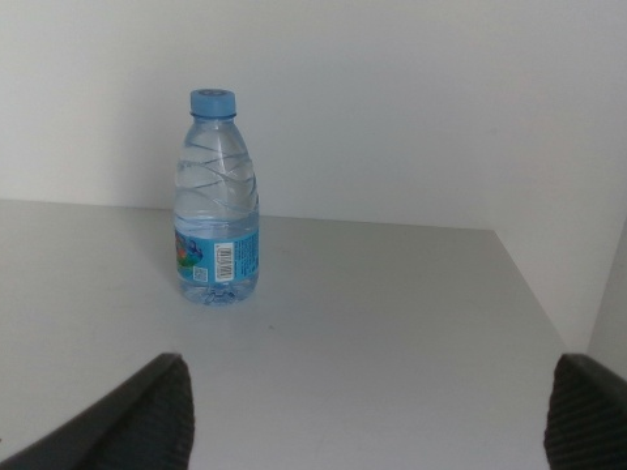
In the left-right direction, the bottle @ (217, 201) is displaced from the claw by 106 millimeters left.
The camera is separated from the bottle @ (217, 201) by 460 millimeters.
